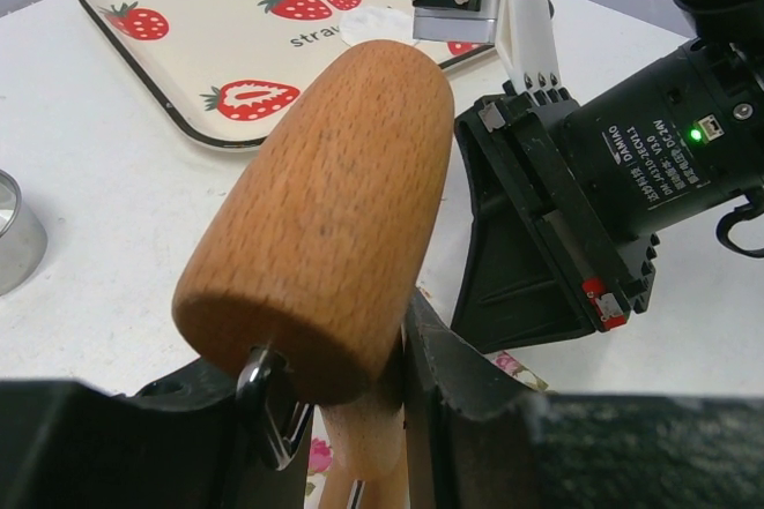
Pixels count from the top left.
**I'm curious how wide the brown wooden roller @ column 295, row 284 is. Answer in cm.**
3.2

